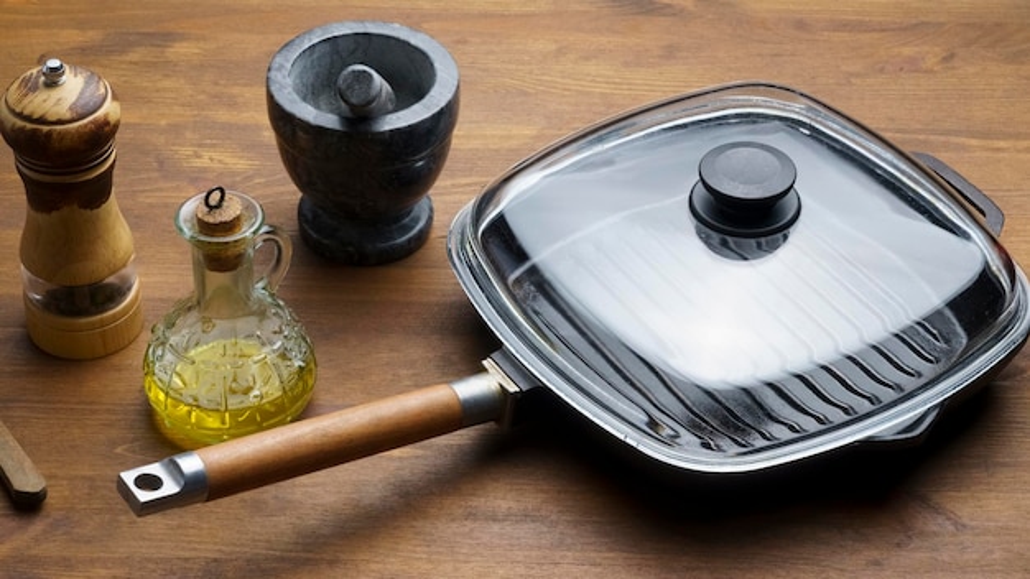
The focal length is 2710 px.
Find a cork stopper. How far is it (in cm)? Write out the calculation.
Pixel: (221, 226)
Endpoints: (218, 188), (226, 270)
Apparent size = √((226 - 218)² + (270 - 188)²) = 82 px
Real size ≈ 4.1 cm
Depth = focal length × real size / apparent size = 2710 × 4.1 / 82 = 135.5 cm
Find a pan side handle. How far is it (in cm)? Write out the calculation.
Pixel: (310, 446)
Endpoints: (122, 495), (504, 393)
Apparent size = √((504 - 122)² + (495 - 393)²) = 395 px
Real size ≈ 19.4 cm
Depth = focal length × real size / apparent size = 2710 × 19.4 / 395 = 133.1 cm
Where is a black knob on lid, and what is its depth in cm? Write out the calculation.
Pixel: (746, 189)
Endpoints: (695, 186), (797, 193)
Apparent size = √((797 - 695)² + (193 - 186)²) = 102 px
Real size ≈ 5.3 cm
Depth = focal length × real size / apparent size = 2710 × 5.3 / 102 = 140.8 cm
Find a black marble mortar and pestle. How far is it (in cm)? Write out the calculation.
Pixel: (364, 135)
Endpoints: (361, 22), (367, 264)
Apparent size = √((367 - 361)² + (264 - 22)²) = 242 px
Real size ≈ 13.0 cm
Depth = focal length × real size / apparent size = 2710 × 13.0 / 242 = 145.6 cm
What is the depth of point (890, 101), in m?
1.636
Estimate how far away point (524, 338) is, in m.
1.402
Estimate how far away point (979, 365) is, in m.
1.408
